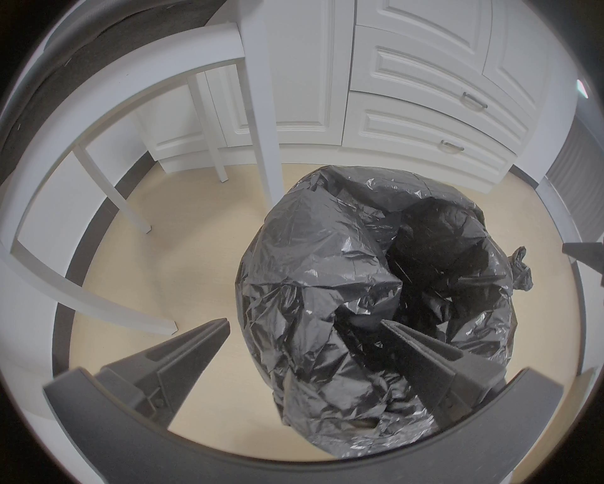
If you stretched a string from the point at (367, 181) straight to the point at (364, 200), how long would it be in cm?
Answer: 1.8 cm.
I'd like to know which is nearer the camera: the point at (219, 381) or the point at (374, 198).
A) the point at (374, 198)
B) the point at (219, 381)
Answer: A)
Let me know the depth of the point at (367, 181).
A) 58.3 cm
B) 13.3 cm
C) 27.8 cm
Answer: B)
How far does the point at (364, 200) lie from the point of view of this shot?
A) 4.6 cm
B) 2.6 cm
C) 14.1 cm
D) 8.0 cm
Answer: C)
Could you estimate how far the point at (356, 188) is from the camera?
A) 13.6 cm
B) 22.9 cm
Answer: A)
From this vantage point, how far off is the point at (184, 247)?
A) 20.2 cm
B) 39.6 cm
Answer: B)
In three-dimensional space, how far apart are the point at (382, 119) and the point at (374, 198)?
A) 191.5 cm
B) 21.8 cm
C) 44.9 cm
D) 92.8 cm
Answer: C)
